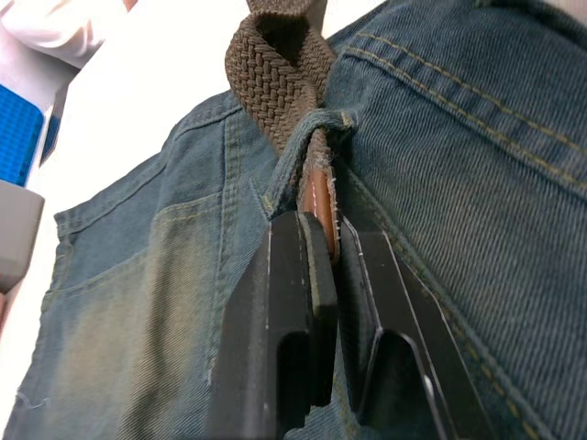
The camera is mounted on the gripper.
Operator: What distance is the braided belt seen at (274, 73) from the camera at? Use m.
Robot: The braided belt seen at (274, 73) sits about 0.149 metres away.
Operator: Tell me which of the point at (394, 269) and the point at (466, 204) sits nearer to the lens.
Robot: The point at (394, 269).
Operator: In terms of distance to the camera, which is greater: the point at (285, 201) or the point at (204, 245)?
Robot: The point at (204, 245).
